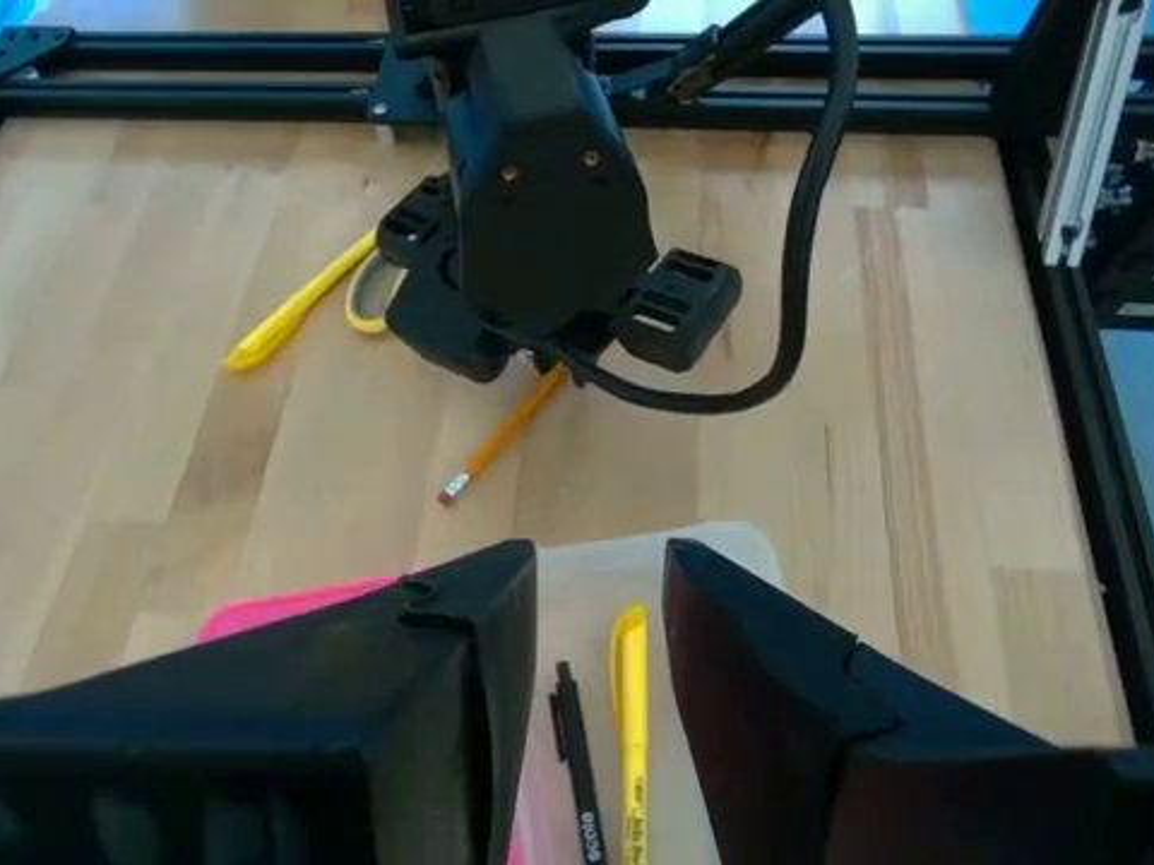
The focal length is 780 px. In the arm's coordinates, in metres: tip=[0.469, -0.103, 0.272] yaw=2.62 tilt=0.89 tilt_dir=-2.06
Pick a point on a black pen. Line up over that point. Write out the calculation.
Black pen: pixel (575, 760)
Going straight down, the gripper lands at: (555, 799)
Error right in the picture ≈ 0.010 m
Error up in the picture ≈ 0.015 m
Picture right, in the arm's axes = (cos(yaw), sin(yaw)) = (cos(2.62), sin(2.62)) = (-0.867, 0.498)
Picture up, in the arm's axes = (-sin(yaw), cos(yaw)) = (-0.498, -0.867)
Move = error right × picture right + error up × picture up = 0.010 × (-0.867, 0.498) + 0.015 × (-0.498, -0.867) = (-0.016, -0.008) m
New position = tip + move = (0.469, -0.103) + (-0.016, -0.008) = (0.453, -0.111) m
Distance to move = √((-0.016)² + (-0.008)²) = 0.018 m
Already lined up (within 0.02 m)? 0.018 < 0.02, so yes
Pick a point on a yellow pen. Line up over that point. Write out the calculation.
Yellow pen: pixel (631, 724)
Going straight down, the gripper lands at: (555, 799)
Error right in the picture ≈ 0.034 m
Error up in the picture ≈ 0.029 m
Picture right, in the arm's axes = (cos(yaw), sin(yaw)) = (cos(2.62), sin(2.62)) = (-0.867, 0.498)
Picture up, in the arm's axes = (-sin(yaw), cos(yaw)) = (-0.498, -0.867)
Move = error right × picture right + error up × picture up = 0.034 × (-0.867, 0.498) + 0.029 × (-0.498, -0.867) = (-0.044, -0.008) m
New position = tip + move = (0.469, -0.103) + (-0.044, -0.008) = (0.425, -0.111) m
Distance to move = √((-0.044)² + (-0.008)²) = 0.045 m
Already lined up (within 0.02 m)? 0.045 ≥ 0.02, so no
